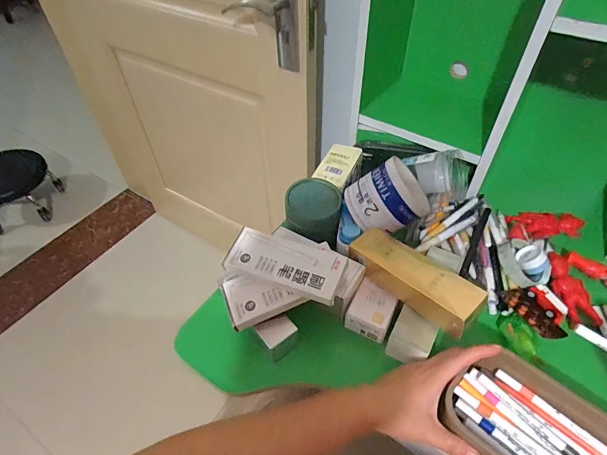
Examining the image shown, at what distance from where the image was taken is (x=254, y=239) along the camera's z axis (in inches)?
20.03

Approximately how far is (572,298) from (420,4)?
1.766 ft

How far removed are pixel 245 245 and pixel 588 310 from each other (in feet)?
1.52

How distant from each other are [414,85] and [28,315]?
1.42 m

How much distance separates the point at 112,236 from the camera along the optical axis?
1.49 metres

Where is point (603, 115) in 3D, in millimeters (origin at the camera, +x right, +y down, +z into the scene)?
(501, -188, 632)

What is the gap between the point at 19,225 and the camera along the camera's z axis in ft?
5.21

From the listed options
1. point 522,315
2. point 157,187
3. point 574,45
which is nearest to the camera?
point 522,315

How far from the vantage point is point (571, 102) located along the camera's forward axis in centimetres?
64.6

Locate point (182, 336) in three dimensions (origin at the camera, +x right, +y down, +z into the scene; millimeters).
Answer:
(-160, 144, 499)

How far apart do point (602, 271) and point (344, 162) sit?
1.321 feet

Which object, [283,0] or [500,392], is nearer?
[500,392]

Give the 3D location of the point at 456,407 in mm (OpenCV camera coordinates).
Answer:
(163, 191, 402)

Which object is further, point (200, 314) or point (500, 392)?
point (200, 314)

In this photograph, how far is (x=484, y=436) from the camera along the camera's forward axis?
382 mm

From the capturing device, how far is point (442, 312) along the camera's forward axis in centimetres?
46.6

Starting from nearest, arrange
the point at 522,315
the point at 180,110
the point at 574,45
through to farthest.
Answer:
the point at 522,315, the point at 574,45, the point at 180,110

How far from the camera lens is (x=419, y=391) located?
0.40 m

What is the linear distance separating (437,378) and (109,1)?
1.21 m

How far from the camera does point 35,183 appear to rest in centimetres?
152.6

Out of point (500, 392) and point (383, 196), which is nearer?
point (500, 392)

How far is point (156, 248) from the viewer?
1.60 metres

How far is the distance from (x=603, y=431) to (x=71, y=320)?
1548 millimetres
